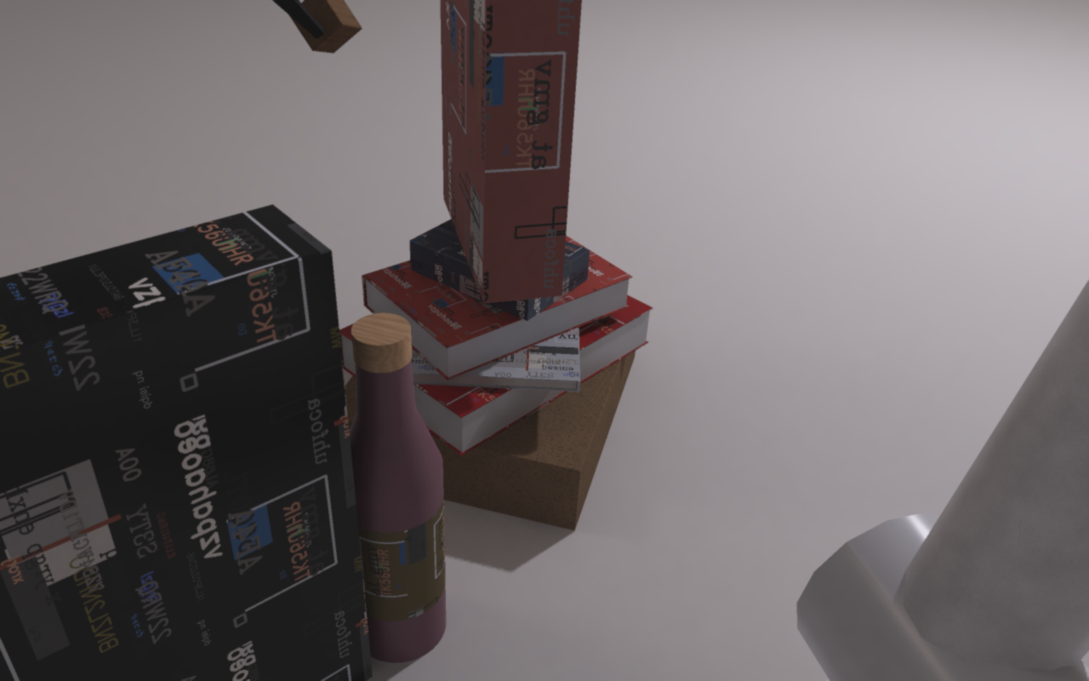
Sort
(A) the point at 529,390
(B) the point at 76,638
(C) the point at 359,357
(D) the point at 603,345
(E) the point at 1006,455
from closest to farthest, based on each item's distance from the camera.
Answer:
(E) the point at 1006,455 < (B) the point at 76,638 < (C) the point at 359,357 < (A) the point at 529,390 < (D) the point at 603,345

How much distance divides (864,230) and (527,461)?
0.647 metres

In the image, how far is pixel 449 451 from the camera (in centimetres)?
66.1

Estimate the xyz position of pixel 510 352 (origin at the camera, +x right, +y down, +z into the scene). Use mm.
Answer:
(-25, 9, 671)

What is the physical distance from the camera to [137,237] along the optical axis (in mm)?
1004

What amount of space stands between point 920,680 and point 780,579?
25.1cm

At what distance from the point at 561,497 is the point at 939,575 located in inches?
12.05

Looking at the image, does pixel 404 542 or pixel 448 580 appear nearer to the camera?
pixel 404 542

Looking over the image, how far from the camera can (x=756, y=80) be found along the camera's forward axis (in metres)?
1.561

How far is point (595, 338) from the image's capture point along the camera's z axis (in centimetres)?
71.2

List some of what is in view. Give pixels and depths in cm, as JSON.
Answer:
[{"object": "bottle", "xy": [396, 496], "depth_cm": 49.3}]

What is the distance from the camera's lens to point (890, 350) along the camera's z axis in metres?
0.889

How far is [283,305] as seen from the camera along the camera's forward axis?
15.36 inches

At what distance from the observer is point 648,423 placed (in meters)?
0.778

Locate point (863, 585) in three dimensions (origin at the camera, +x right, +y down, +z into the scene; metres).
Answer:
(0.151, 0.115, 0.429)

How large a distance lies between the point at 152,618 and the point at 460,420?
253 mm

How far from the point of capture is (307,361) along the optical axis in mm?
413

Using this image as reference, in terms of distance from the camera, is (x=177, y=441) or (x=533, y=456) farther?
(x=533, y=456)
